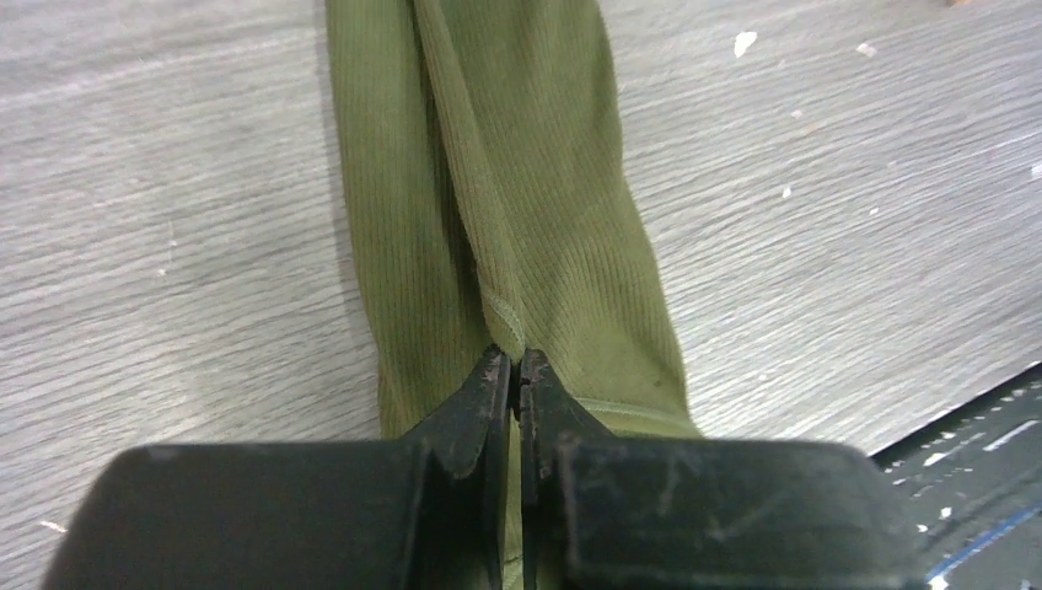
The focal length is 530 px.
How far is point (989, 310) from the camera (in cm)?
26.1
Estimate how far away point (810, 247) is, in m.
0.226
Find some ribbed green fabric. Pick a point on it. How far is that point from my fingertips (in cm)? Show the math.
Where the fingertips would meet: pixel (511, 362), depth ≈ 14.9 cm
Ribbed green fabric: pixel (504, 257), depth ≈ 17.8 cm
Ahead = object depth − fingertip depth = 17.8 − 14.9 = 2.9 cm
Right of the fingertips ≈ -0.3 cm
Down from the fingertips ≈ -3.1 cm
Distance = √(ahead² + right² + down²) = √(2.9² + (-0.3)² + (-3.1)²) = 4.3 cm
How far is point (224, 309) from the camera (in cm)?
16.0
